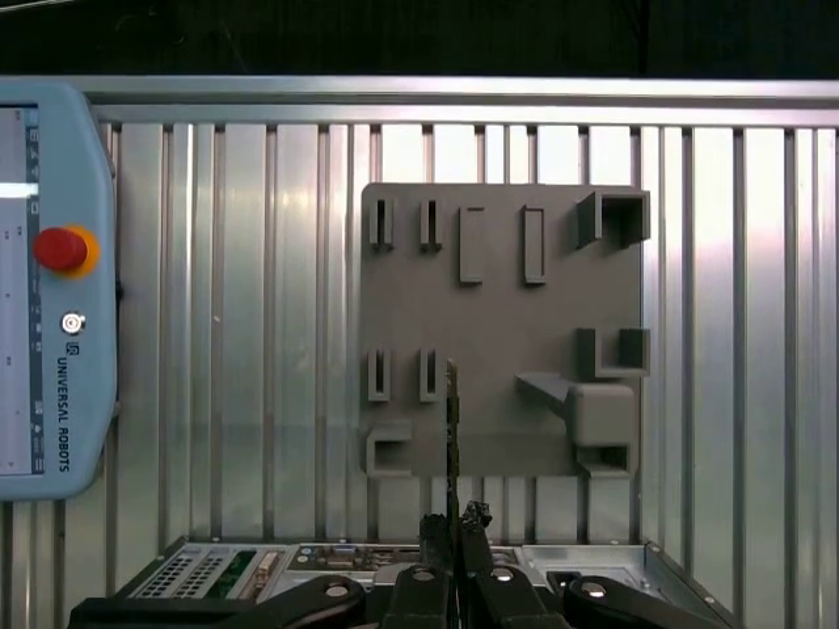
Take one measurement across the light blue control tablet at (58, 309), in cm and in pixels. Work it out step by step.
True size ≈ 28.8 cm
Endpoints: (58, 84), (58, 497)
Size in the image = 497 − 84 = 413 px
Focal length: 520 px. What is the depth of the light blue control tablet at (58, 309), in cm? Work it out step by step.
Depth = focal length × true size ÷ size in the image = 520 × 28.8 ÷ 413 = 36.3 cm
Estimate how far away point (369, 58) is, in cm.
119.5
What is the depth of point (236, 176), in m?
0.393
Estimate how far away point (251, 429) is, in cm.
39.0
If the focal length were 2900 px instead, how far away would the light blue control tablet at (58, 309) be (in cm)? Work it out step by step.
Depth = focal length × true size ÷ size in the image = 2900 × 28.8 ÷ 413 = 202.2 cm
